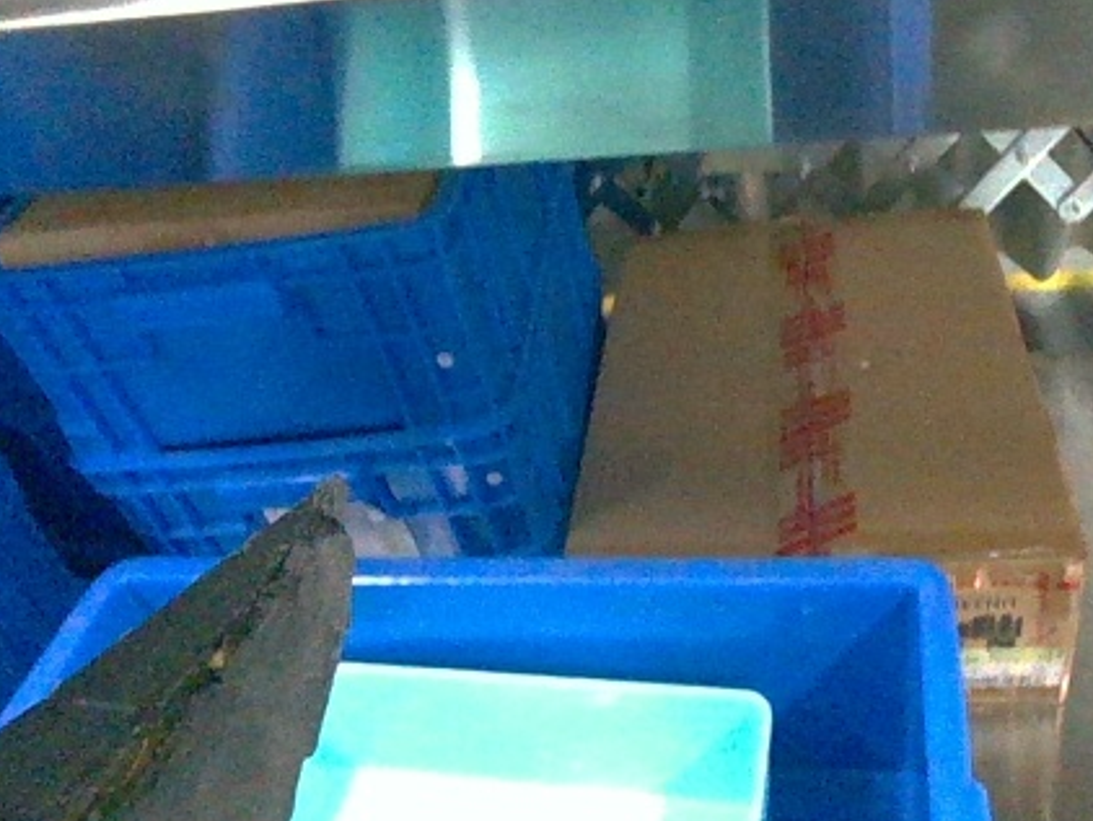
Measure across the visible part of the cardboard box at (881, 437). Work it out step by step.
True span: about 38.8 cm
Edge pixels: (600, 385), (1061, 471)
Apparent span = sqrt((1061 - 600)^2 + (471 - 385)^2) = 469 px
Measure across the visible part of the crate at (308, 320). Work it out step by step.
True span: about 34.0 cm
Edge pixels: (25, 363), (537, 286)
Apparent span = sqrt((537 - 25)^2 + (363 - 286)^2) = 518 px
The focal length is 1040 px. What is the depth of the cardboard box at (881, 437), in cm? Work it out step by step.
Distance = focal length * true span / apparent span = 1040 * 38.8 / 469 = 86.0 cm
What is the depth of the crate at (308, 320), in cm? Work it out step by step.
Distance = focal length * true span / apparent span = 1040 * 34.0 / 518 = 68.3 cm
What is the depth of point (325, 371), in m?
0.67
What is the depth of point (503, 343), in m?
0.71
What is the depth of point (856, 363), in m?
0.90
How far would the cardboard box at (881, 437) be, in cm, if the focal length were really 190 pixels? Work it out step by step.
Distance = focal length * true span / apparent span = 190 * 38.8 / 469 = 15.7 cm
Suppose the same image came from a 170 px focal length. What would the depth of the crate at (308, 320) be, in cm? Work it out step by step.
Distance = focal length * true span / apparent span = 170 * 34.0 / 518 = 11.2 cm
